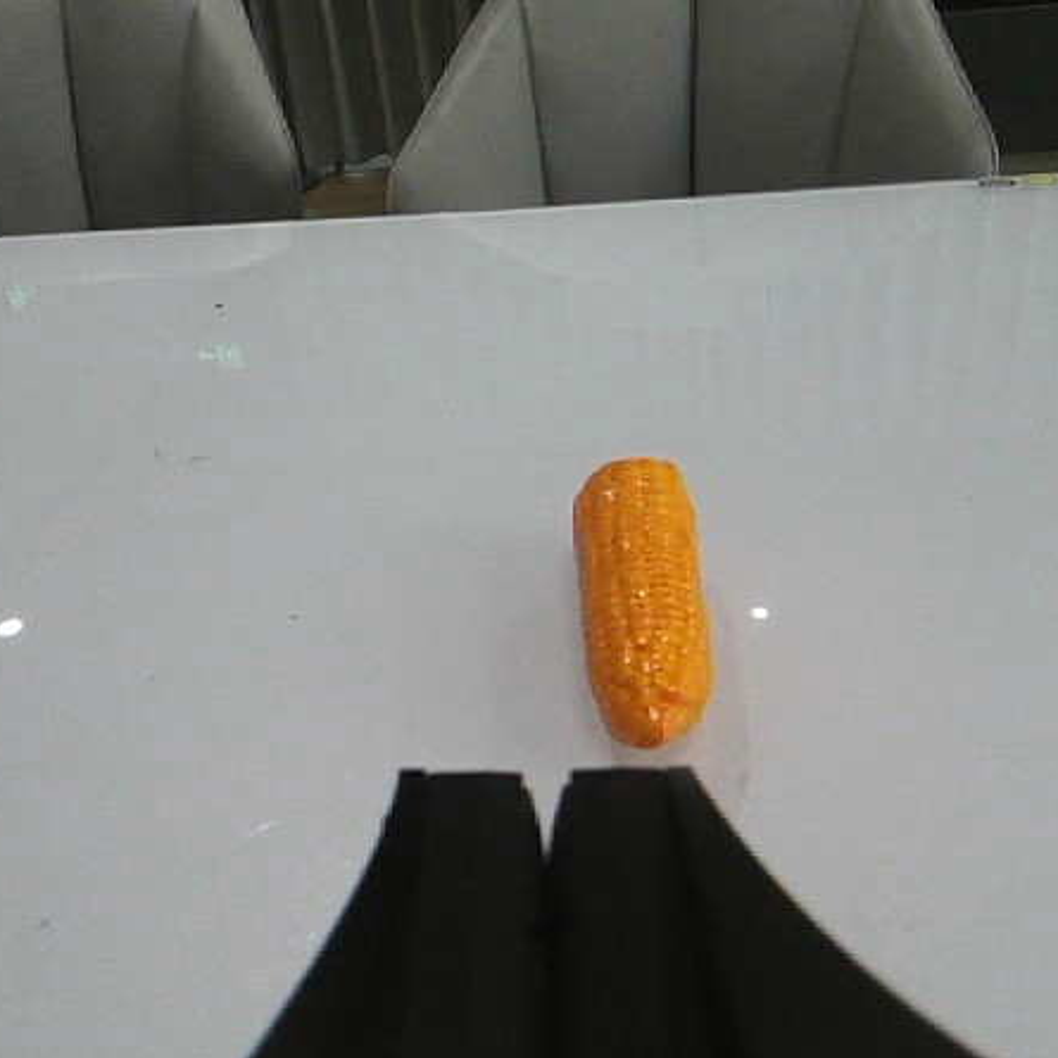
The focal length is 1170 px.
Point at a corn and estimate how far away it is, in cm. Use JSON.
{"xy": [643, 597], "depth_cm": 36.3}
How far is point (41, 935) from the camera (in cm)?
32.2
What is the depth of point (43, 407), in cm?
63.2
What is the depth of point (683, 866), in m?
0.09
